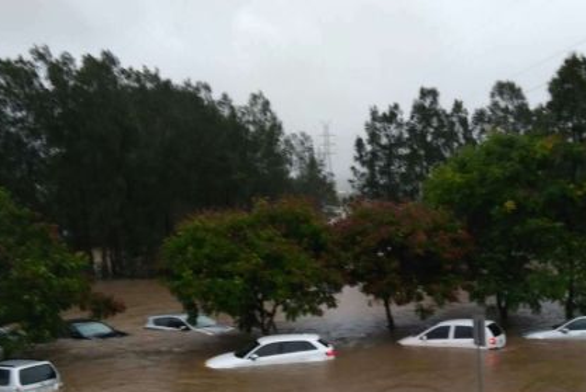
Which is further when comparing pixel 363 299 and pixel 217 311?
pixel 363 299

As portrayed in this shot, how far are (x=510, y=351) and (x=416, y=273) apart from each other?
17.7 ft

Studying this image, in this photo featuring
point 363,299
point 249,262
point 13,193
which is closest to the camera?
point 249,262

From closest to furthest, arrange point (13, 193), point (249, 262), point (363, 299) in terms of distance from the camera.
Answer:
point (249, 262)
point (363, 299)
point (13, 193)

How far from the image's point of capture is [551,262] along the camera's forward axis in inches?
1158

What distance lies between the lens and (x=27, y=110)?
60.3 metres

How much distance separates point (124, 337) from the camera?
31736 mm

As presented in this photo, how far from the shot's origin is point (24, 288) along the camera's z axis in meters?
24.5

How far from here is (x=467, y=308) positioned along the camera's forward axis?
3642 cm

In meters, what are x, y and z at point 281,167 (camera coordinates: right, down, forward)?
(-0.90, -2.30, 68.91)

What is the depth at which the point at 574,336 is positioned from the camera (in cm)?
2532

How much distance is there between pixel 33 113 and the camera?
60.1m

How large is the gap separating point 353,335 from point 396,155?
34528 millimetres

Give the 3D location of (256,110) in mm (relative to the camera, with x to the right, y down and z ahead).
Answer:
(-3063, -7250, 71190)

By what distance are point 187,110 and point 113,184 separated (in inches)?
352

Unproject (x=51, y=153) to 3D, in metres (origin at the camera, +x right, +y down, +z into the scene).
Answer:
(-17.00, -2.93, 59.94)

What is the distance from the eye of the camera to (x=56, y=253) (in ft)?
86.5

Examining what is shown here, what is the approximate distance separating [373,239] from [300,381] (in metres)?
7.81

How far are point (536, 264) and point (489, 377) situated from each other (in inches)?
391

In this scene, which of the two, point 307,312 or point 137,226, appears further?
point 137,226

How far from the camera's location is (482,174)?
30.7 meters

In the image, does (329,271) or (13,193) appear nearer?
(329,271)

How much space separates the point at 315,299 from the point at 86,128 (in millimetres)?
34971
